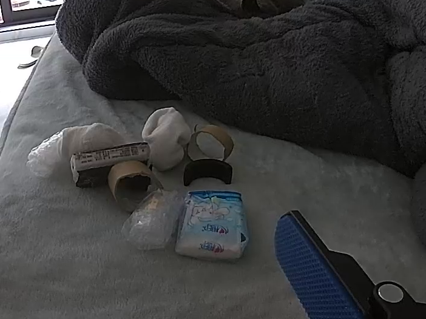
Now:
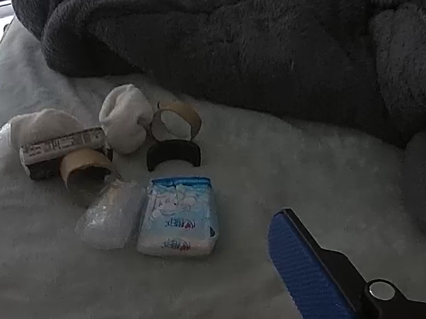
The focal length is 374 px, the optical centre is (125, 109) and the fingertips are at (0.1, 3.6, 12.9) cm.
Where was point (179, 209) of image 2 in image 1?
[214, 217]
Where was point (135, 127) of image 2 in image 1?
[175, 146]
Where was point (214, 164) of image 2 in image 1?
[243, 183]
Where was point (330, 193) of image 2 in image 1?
[346, 213]
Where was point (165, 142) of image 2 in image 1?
[200, 161]
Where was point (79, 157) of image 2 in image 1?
[127, 167]
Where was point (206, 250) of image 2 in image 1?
[236, 254]
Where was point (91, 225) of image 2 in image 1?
[138, 226]
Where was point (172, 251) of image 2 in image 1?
[207, 253]
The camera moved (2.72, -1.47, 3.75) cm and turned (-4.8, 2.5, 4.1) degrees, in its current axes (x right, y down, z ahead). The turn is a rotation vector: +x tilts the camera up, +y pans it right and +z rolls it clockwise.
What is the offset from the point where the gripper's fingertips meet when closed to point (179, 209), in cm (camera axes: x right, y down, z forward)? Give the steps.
Same point in image 1: (214, 217)
Lens distortion: too large to triangulate
Depth by eye ~ 27.5 cm
Right of the camera ~ 4.1 cm
Down from the camera ~ 7.6 cm
From the fingertips = (right, down, depth) - fingertips = (4.1, 7.6, 27.5) - (0.1, 3.6, 12.9) = (4.0, 4.0, 14.6) cm
Between the fingers? no
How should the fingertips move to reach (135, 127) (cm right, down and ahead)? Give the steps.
Same point in image 1: (175, 146)
Lens distortion: small
With the camera's turn undone = (175, 146) rotated by (4.8, -2.5, -4.1) degrees = (160, 111)
Shift in x = 160 - 135 = 25 px
Pixels from centre = 160 - 125 = 35 px
Depth = (focal length * move right - pixels from centre * move ahead) / shift = (374 * 2.72 - 35 * 3.75) / 25 = (1017.28 - 131.25) / 25 = 886.03 / 25 = 35.4 cm
Right of the camera = (x - centre x) * depth / focal length = (135 - 125) * 35.4 / 374 = 0.9 cm
Down from the camera = (y - centre y) * depth / focal length = (127 - 109) * 35.4 / 374 = 1.7 cm
From the fingertips = (right, down, depth) - fingertips = (0.9, 1.7, 35.4) - (0.1, 3.6, 12.9) = (0.8, -1.9, 22.5) cm
Between the fingers? no
